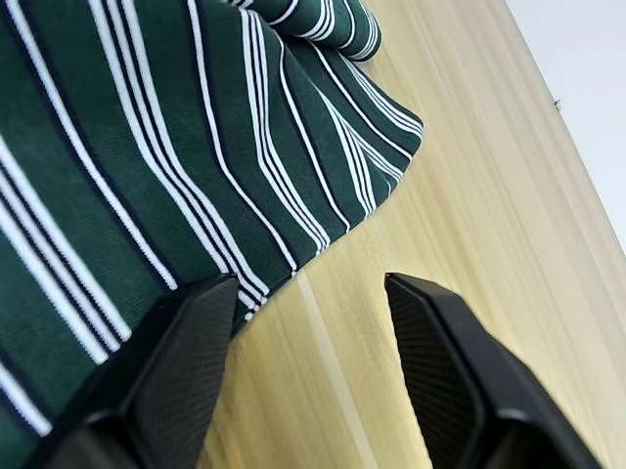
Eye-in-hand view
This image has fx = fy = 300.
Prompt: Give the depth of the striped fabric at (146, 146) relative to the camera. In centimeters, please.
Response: 9.6 cm

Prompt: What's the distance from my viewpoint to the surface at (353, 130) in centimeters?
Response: 16.8 cm

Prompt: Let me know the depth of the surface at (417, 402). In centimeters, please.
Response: 7.6 cm

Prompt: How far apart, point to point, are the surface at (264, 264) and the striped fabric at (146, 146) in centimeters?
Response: 5.5 cm

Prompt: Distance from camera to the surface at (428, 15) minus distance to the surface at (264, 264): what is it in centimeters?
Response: 20.4 cm

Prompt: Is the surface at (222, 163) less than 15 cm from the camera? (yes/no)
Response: Yes

